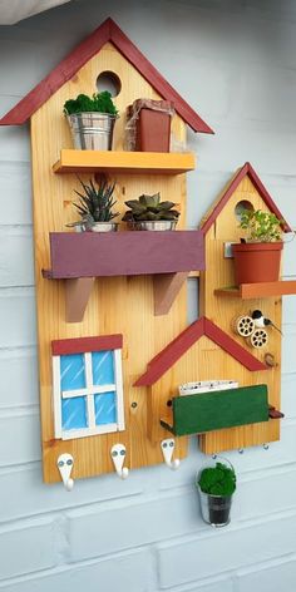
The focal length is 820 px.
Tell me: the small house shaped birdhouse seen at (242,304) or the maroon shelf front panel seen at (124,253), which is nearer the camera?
The maroon shelf front panel.
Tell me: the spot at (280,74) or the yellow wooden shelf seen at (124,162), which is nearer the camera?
The yellow wooden shelf seen at (124,162).
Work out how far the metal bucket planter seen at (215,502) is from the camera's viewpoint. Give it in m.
1.076 m.
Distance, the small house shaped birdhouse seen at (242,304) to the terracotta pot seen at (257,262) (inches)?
3.4 in.
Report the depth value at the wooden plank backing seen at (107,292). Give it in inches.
40.1 in.
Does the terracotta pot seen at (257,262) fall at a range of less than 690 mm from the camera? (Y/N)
N.
